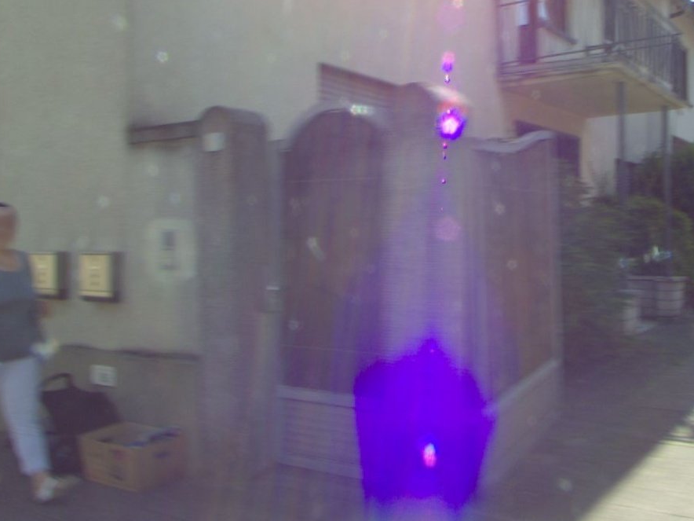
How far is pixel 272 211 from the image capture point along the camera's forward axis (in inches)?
183

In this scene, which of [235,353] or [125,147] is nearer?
[235,353]

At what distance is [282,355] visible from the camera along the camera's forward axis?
4638 mm

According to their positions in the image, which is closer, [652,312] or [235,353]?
[235,353]

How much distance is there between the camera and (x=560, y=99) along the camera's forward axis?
9.82 m

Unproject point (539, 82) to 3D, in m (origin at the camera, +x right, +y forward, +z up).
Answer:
(2.29, 8.86, 2.02)

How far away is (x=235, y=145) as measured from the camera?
4447 mm

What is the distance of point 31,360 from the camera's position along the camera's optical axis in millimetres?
4690

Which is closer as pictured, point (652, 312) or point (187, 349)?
point (187, 349)

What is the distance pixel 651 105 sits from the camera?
10168 millimetres

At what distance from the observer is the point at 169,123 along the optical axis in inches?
211

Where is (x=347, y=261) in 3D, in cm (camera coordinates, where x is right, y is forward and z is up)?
(1, 430, 0)

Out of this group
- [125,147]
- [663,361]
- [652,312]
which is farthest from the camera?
[652,312]

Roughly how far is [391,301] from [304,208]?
0.94 m

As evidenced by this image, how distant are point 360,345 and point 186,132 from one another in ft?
5.37

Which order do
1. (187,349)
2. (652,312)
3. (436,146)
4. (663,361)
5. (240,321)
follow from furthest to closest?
(652,312)
(663,361)
(187,349)
(240,321)
(436,146)

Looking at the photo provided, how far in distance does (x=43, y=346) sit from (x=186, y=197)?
114 centimetres

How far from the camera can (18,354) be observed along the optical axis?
455cm

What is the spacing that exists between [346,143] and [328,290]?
79cm

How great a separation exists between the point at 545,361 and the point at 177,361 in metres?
2.40

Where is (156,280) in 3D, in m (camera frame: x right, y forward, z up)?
(-1.17, 5.00, -0.12)

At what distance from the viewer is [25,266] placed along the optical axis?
4.72 meters

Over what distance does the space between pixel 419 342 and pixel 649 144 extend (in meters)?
12.1
